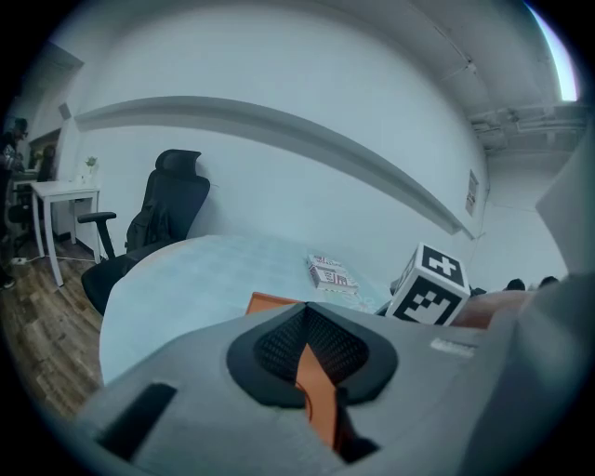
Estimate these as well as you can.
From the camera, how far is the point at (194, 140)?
68.5 centimeters
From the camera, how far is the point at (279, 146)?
79.6 centimeters
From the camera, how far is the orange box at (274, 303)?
24.4 centimeters
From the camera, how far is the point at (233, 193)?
82.5 centimeters
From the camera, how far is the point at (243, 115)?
69.9 centimeters
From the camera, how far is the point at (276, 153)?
80.7 centimeters
